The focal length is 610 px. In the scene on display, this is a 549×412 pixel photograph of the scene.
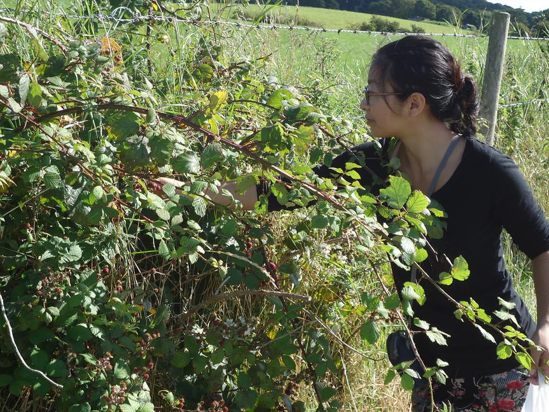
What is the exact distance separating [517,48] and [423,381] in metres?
6.25

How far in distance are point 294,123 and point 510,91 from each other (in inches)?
185

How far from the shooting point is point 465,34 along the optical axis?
5.91 metres

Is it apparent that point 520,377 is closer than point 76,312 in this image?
No

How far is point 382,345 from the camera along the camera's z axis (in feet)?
9.84

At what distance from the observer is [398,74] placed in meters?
1.99

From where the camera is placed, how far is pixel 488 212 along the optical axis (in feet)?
6.65

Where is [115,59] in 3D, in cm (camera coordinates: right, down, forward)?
(-63, -58, 242)

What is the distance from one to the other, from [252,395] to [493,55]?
10.2 ft

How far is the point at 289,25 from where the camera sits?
175 inches

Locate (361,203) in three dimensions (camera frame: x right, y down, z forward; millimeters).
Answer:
(218, -6, 1534)

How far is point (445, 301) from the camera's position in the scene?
2.07 m

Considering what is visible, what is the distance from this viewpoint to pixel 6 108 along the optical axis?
157cm

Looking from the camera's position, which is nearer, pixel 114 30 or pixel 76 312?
pixel 76 312

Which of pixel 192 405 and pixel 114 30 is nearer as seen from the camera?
pixel 192 405

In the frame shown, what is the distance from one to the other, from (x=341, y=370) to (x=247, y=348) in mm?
973

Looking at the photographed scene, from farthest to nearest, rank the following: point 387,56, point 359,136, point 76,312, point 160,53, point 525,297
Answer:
point 525,297 > point 160,53 > point 359,136 > point 387,56 > point 76,312

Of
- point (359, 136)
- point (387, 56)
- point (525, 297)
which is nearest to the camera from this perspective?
point (387, 56)

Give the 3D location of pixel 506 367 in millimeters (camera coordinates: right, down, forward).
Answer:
(775, 537, 2048)

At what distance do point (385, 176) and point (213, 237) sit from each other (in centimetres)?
65

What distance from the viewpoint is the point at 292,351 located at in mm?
1786

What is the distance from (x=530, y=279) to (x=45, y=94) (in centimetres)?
340

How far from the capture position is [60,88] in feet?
5.31
